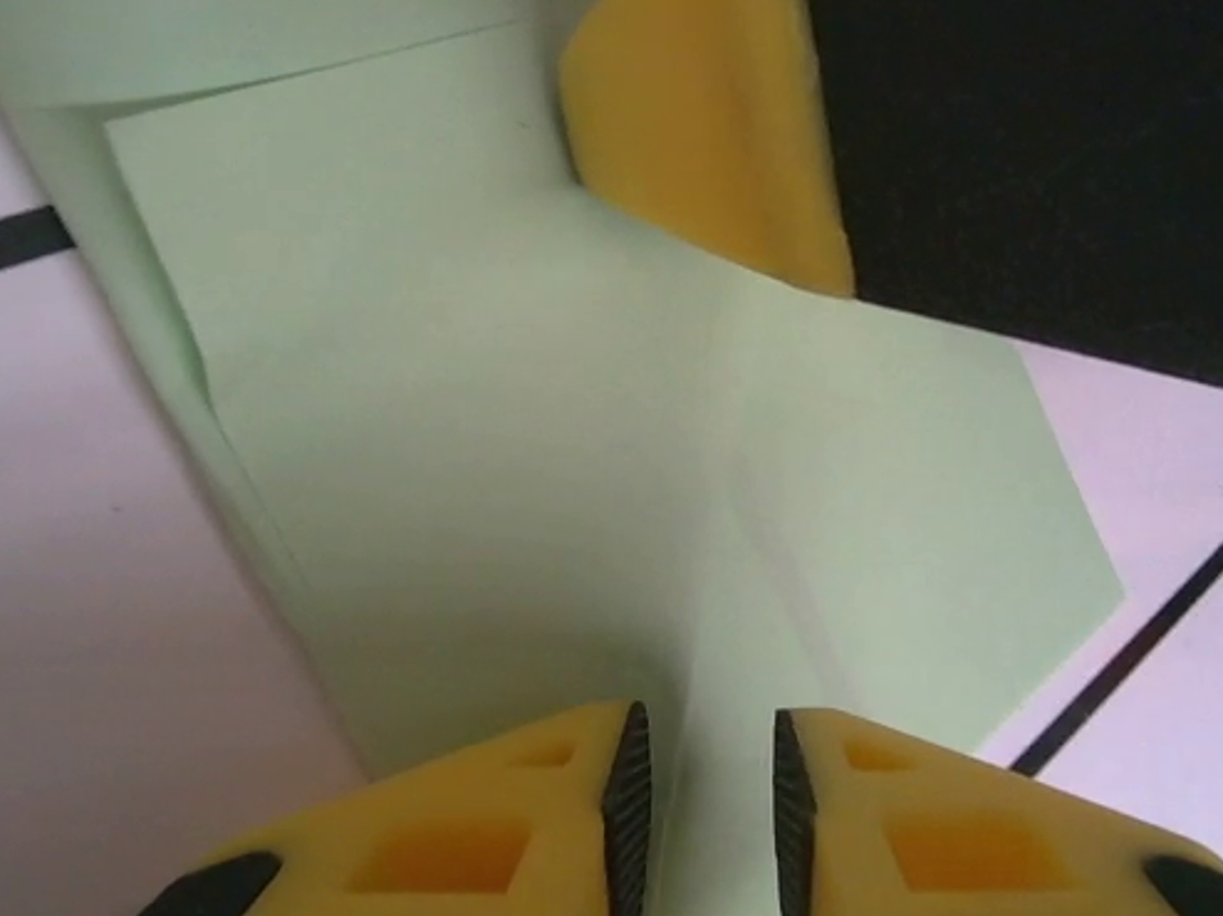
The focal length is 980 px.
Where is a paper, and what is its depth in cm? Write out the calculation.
Pixel: (568, 461)
Edge pixels: (112, 121), (936, 739)
Size in the image = sqrt((936 - 112)^2 + (739 - 121)^2) = 1030 px
Actual size: about 10.8 cm
Distance = focal length * actual size / size in the image = 980 * 10.8 / 1030 = 10.3 cm
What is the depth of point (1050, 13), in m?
0.062
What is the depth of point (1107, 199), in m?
0.065
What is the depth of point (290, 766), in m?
0.082
